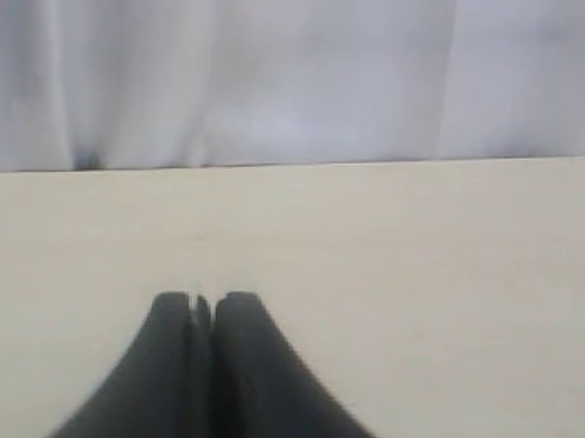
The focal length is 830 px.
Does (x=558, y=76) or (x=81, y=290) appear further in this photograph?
(x=558, y=76)

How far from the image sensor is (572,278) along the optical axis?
1.828ft

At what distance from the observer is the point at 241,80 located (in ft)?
2.130

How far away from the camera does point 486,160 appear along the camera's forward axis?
71.3 cm

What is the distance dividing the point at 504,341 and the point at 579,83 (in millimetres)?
284

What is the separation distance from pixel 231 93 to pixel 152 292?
202mm

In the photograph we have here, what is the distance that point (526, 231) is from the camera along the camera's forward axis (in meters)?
0.609

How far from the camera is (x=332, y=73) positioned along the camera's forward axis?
2.150ft

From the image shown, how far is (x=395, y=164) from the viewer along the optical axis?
0.702 m

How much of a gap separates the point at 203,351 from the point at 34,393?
0.364 meters

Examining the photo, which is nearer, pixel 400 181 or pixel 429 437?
pixel 429 437

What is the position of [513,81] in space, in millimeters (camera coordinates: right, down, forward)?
(175, -110, 678)

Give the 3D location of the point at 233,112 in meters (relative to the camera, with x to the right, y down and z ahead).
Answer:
(-0.047, -0.086, 0.662)

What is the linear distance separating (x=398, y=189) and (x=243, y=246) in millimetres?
151

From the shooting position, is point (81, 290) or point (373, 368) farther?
point (81, 290)

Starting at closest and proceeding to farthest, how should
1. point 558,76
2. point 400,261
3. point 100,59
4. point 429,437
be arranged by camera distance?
point 429,437 < point 400,261 < point 100,59 < point 558,76

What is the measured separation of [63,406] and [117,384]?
1.183 ft

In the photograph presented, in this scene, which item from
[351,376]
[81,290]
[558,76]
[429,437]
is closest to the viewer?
[429,437]

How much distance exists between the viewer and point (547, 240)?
1.969 feet

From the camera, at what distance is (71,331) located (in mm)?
482

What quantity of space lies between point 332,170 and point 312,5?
0.456 ft

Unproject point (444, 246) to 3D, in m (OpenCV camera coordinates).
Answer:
(0.104, 0.019, 0.586)

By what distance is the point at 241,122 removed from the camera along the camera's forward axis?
66.8cm
